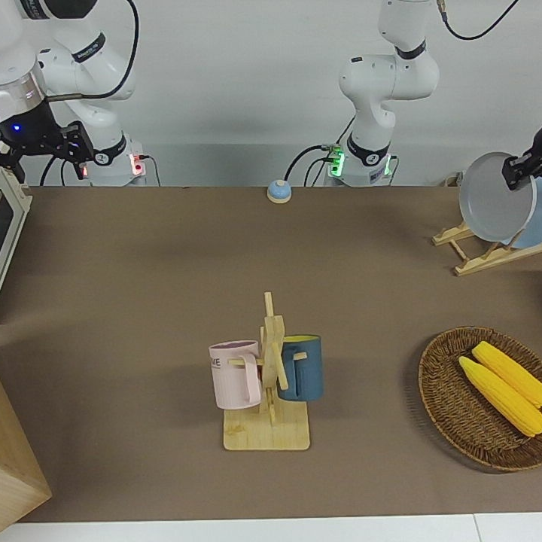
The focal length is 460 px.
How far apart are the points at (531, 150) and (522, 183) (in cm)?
11.0
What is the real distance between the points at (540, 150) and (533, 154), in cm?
1.6
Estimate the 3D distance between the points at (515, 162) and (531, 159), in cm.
2.5
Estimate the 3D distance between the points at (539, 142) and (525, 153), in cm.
3.3
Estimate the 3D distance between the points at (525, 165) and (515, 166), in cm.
2.1
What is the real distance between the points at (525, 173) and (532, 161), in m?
0.041
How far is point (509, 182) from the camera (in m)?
0.917
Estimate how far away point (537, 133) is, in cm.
81.1
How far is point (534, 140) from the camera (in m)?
0.817
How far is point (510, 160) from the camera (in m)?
0.847
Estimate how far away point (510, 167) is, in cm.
84.8
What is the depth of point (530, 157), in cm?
83.1
